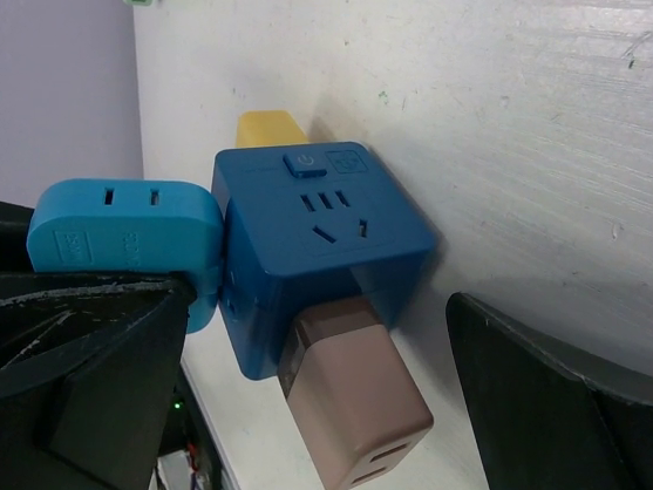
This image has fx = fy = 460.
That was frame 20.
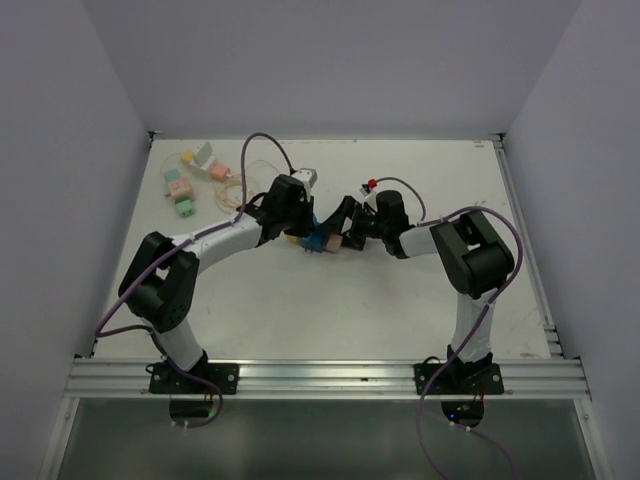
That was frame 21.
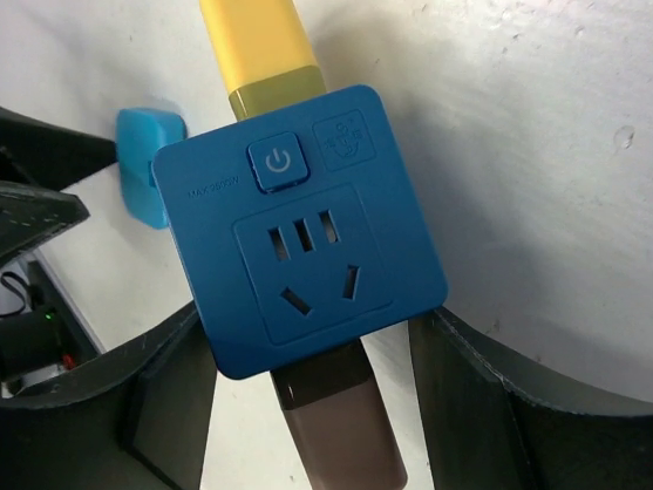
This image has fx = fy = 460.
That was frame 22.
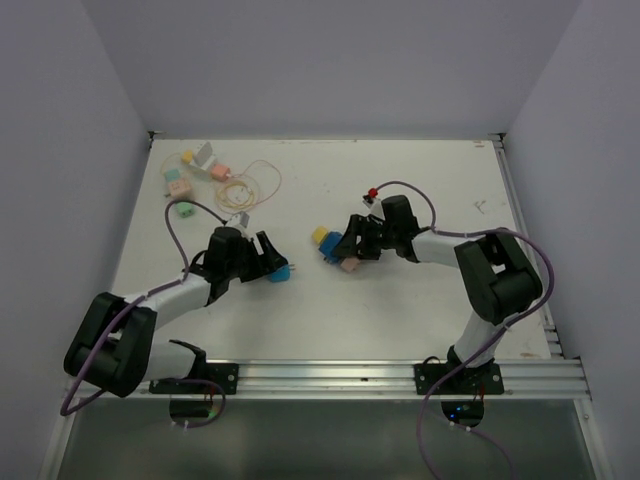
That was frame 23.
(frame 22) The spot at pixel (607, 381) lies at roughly 12.4 cm from the camera.
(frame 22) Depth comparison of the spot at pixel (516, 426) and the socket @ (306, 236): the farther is the socket @ (306, 236).
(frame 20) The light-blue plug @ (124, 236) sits 13.4 cm from the camera.
